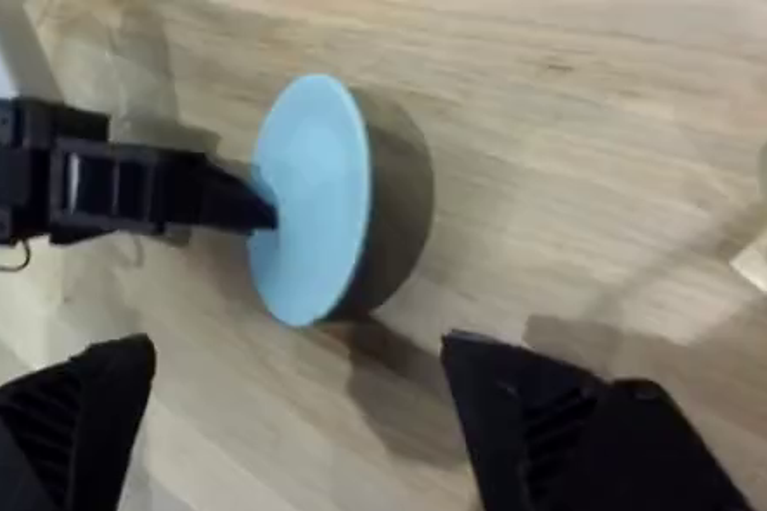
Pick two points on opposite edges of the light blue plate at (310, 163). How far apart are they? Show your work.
Actual span ~ 11.2 cm
Opposite edges: (304, 325), (318, 76)
Span in pixels = sqrt((318 - 304)**2 + (325 - 76)**2) = 249 px
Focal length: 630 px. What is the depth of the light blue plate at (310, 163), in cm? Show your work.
Depth = focal length * actual span / span in pixels = 630 * 11.2 / 249 = 28.3 cm
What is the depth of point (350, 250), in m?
0.26
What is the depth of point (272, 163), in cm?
32.5
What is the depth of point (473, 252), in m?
0.28
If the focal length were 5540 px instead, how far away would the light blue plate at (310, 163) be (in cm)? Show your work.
Depth = focal length * actual span / span in pixels = 5540 * 11.2 / 249 = 249.2 cm
